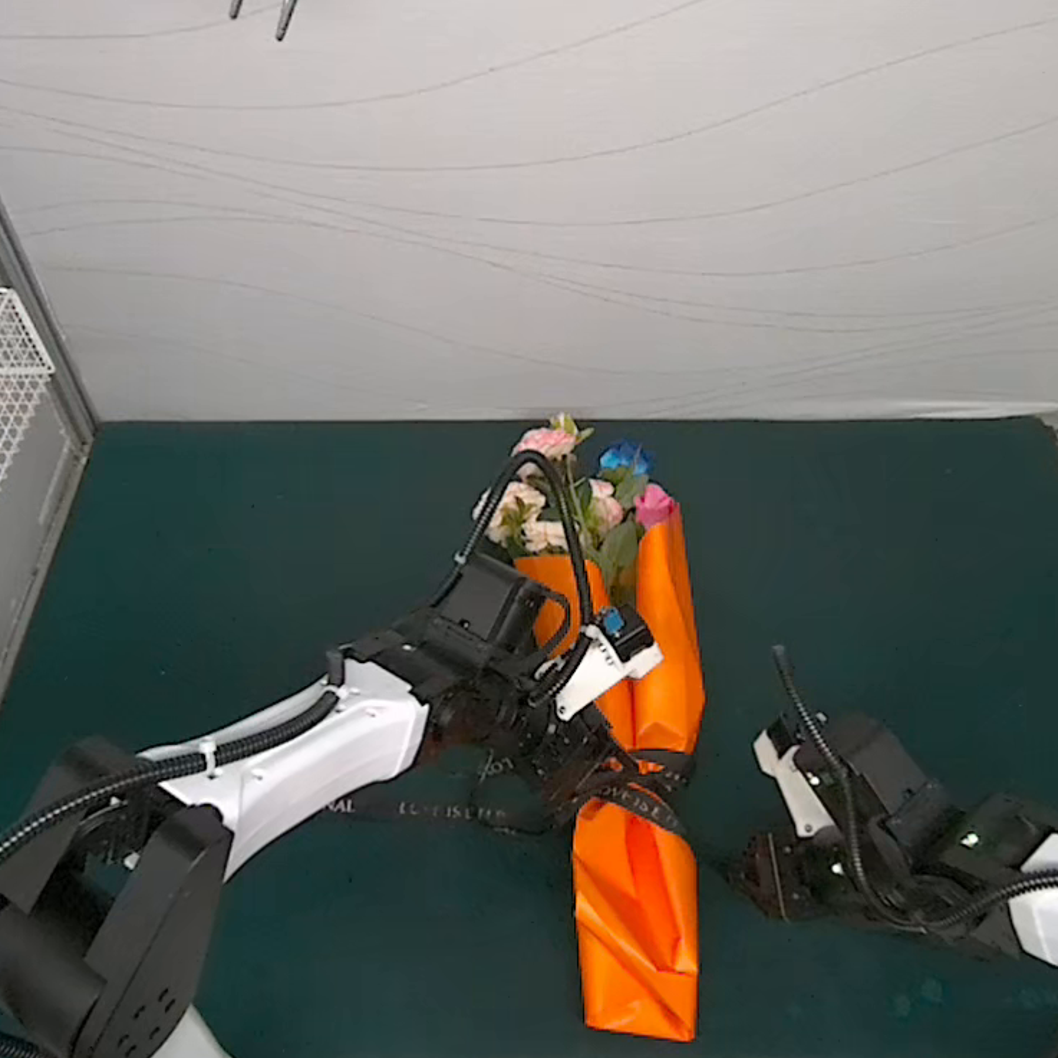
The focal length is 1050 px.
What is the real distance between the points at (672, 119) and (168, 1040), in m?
0.841
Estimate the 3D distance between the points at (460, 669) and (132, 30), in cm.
64.9
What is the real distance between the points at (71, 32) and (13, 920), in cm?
76.9
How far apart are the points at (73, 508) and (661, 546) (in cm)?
67.7
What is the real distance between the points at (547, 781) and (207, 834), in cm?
35.3
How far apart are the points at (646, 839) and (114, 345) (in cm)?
79.2
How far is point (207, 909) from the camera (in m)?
0.466
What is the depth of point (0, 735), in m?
0.986
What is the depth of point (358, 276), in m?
1.094
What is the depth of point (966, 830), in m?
0.636
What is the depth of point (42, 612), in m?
1.071
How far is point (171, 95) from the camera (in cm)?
95.3
